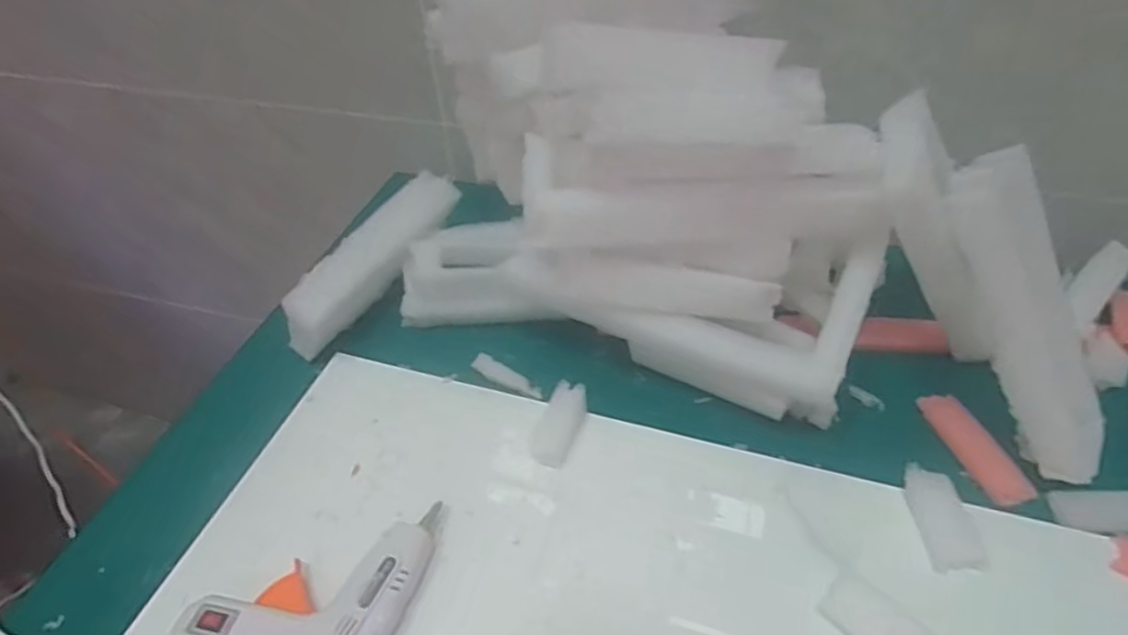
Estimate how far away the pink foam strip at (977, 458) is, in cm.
47.3
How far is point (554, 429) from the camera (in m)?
0.475
